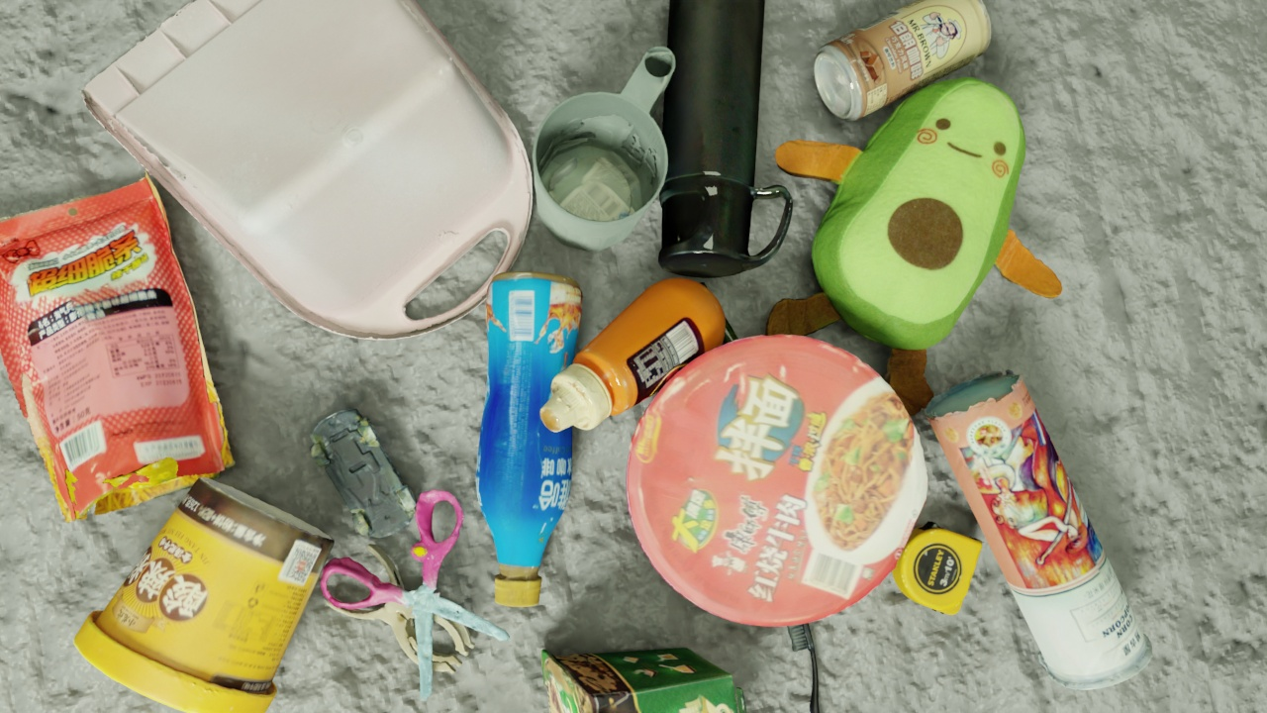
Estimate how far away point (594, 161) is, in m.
0.568
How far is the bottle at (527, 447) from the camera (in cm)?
61.0
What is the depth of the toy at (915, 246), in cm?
63.6
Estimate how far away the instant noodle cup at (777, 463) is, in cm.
61.4
